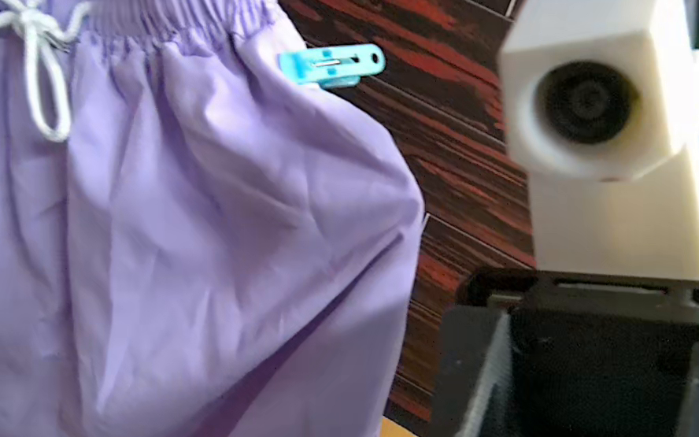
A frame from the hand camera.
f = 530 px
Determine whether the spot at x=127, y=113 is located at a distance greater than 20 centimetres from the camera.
Yep.

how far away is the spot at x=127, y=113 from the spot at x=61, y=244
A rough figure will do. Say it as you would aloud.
Seven centimetres.

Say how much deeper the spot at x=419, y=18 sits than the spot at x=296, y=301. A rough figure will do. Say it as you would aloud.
Thirty-nine centimetres.

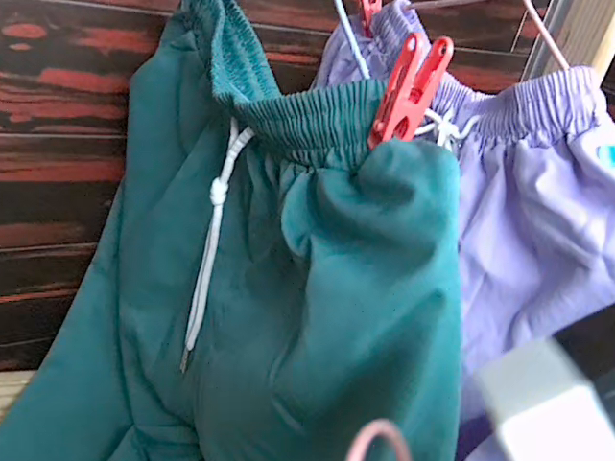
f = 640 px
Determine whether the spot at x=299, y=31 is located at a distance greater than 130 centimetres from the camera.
Nope.

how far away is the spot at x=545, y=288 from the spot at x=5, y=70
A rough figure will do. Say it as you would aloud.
Forty-four centimetres.

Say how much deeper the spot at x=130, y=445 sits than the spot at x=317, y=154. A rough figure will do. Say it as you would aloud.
Fourteen centimetres.

